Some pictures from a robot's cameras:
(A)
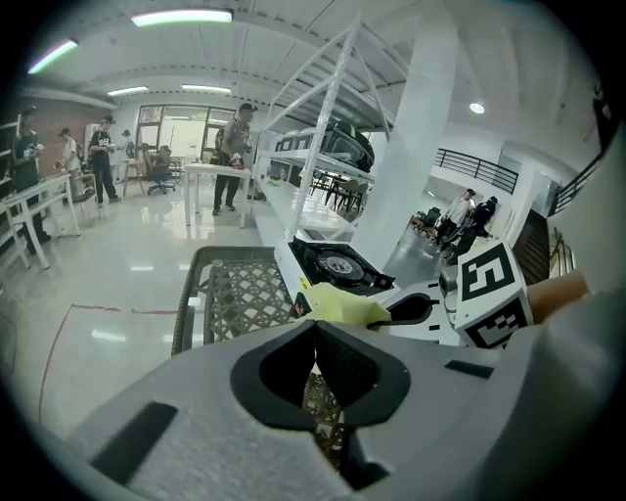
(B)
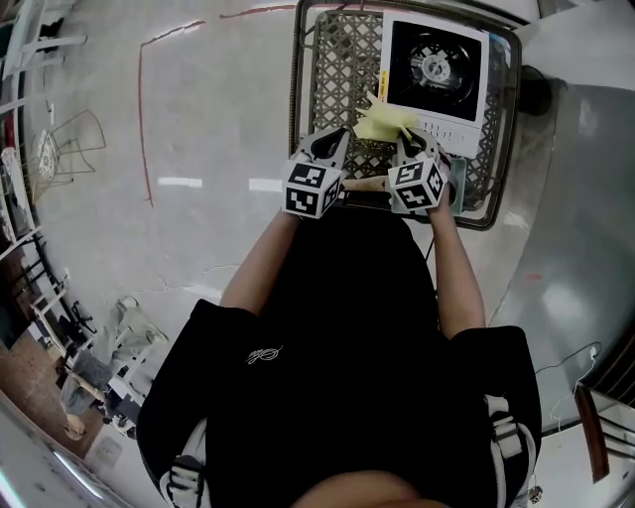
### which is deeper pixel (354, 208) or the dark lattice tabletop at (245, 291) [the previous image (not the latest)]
pixel (354, 208)

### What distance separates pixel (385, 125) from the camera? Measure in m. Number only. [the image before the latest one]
0.708

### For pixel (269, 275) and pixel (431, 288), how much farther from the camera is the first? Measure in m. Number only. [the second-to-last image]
0.236

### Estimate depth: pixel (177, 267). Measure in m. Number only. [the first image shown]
1.033

